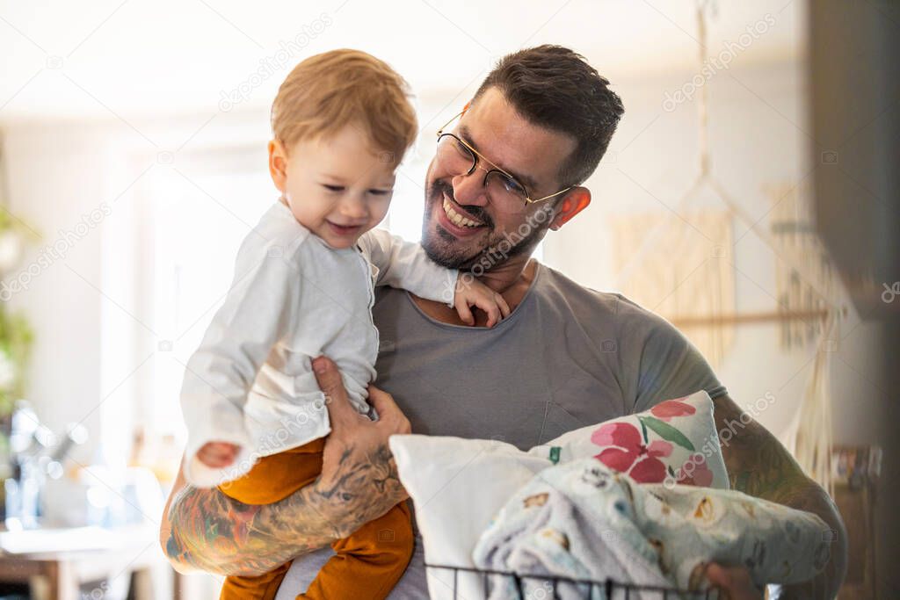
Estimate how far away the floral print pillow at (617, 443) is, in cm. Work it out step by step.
Opposite edges: (528, 451), (713, 413)
Real size: about 18.2 cm
Size in pixels = sqrt((713 - 528)^2 + (451 - 413)^2) = 189 px
Focal length: about 870 px
Distance from the camera = focal length * real size / size in pixels = 870 * 18.2 / 189 = 83.8 cm
